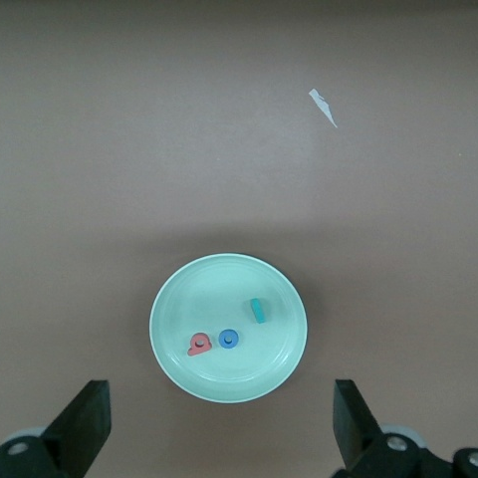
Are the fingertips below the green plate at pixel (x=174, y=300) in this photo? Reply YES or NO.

YES

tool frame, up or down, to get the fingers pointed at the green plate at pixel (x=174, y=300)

down

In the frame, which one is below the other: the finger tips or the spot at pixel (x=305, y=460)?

the spot at pixel (x=305, y=460)

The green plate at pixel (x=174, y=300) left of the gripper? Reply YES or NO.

YES

